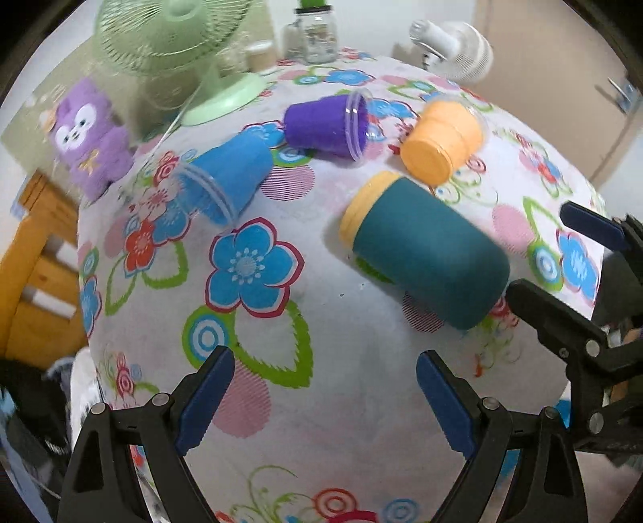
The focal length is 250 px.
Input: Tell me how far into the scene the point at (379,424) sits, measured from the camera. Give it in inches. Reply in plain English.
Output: In this image, the depth of the point at (379,424) is roughly 5.7 in.
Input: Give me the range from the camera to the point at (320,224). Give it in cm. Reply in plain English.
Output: The z-distance from the camera to the point at (320,224) is 20.6 cm.
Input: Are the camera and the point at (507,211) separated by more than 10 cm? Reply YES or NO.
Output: YES
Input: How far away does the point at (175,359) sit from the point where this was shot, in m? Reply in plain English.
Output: The camera sees the point at (175,359) at a depth of 0.173 m.
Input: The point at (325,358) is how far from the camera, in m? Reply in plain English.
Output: From where the picture was taken, the point at (325,358) is about 0.165 m away.
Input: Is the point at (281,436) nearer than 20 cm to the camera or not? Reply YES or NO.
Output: YES
